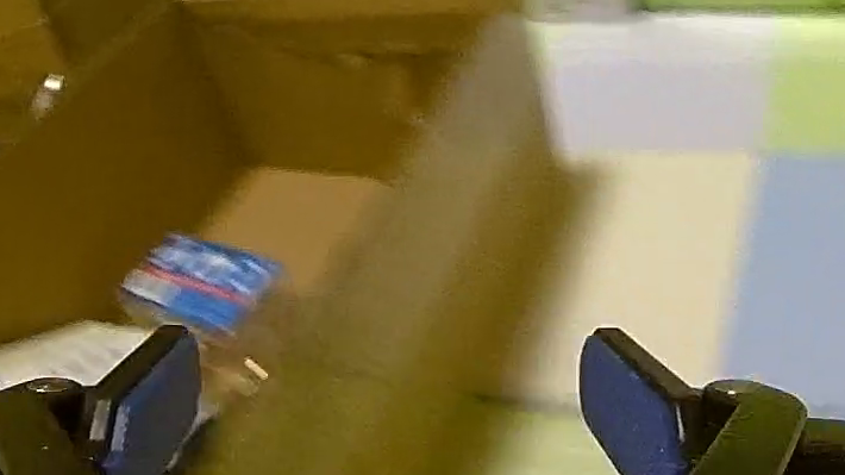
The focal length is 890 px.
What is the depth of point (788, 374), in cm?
33.1
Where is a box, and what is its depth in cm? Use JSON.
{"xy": [355, 131], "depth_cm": 50.0}
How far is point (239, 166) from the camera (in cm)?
55.0
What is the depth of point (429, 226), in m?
0.318
